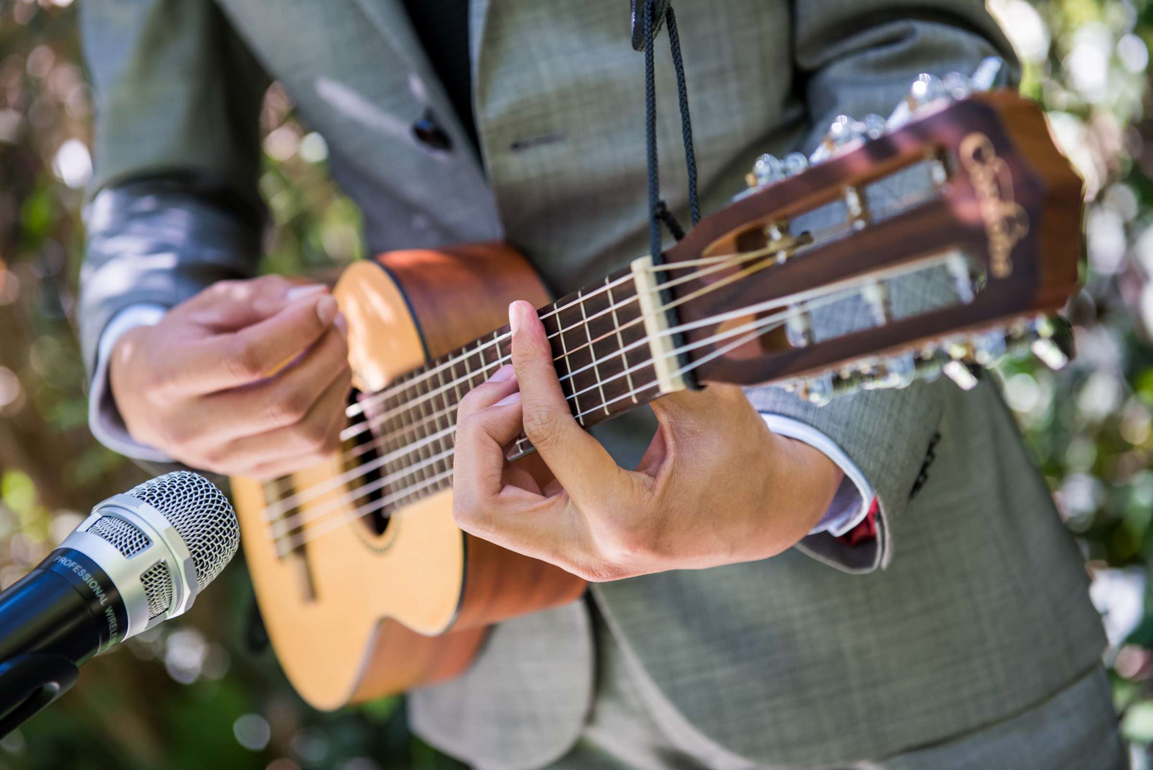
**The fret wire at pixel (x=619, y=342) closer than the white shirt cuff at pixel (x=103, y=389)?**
yes

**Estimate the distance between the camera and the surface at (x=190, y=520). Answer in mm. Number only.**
533

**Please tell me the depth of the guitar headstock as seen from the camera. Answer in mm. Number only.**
449

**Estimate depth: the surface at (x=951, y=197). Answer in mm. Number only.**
430

